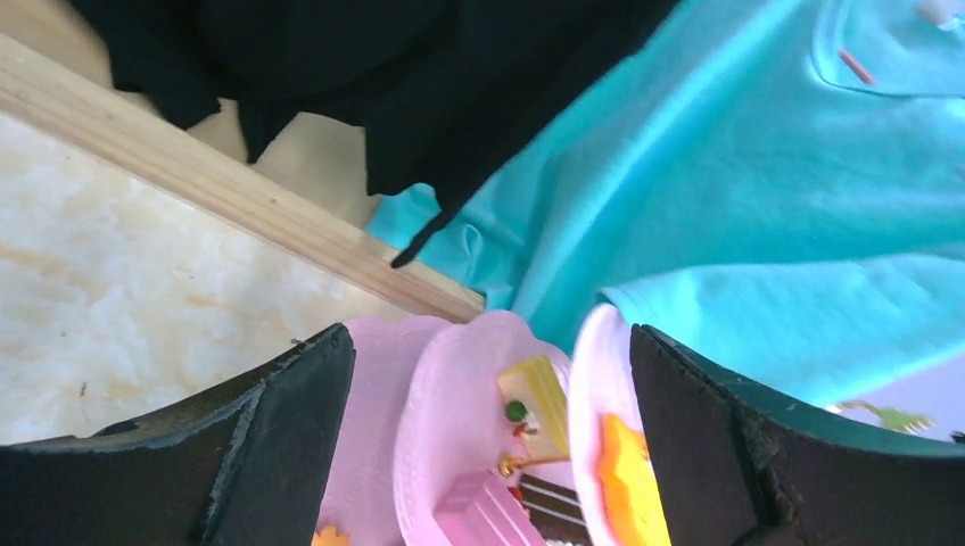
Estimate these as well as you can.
Which direction, left or right, do you sweep the yellow biscuit-like cake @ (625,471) to get it closer to the gripper, as the camera sees it? -> left
Would you agree or disagree that, from the camera's view, the yellow biscuit-like cake is not on the gripper's right? -> disagree
